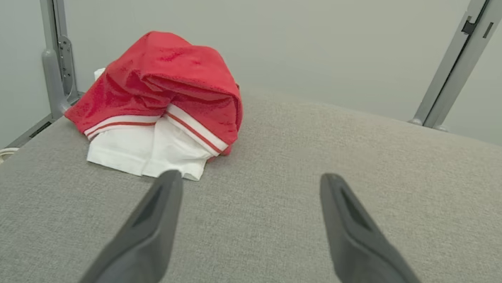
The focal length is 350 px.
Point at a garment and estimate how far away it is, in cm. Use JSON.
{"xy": [157, 114], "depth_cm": 36.1}
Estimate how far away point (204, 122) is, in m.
0.343
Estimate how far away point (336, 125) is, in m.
0.483
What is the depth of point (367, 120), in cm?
52.3
